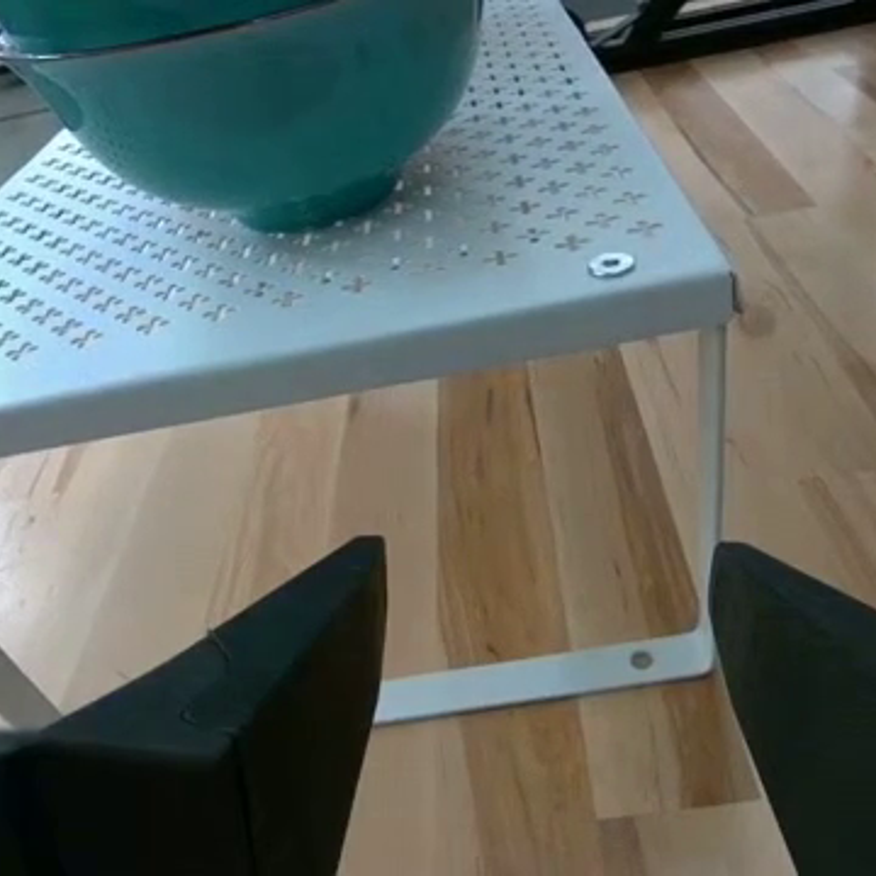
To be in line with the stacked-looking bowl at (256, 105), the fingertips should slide 0.06 m left.
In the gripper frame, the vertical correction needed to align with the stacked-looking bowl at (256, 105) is 0.07 m up.
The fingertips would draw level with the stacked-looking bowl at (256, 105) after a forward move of 0.07 m.
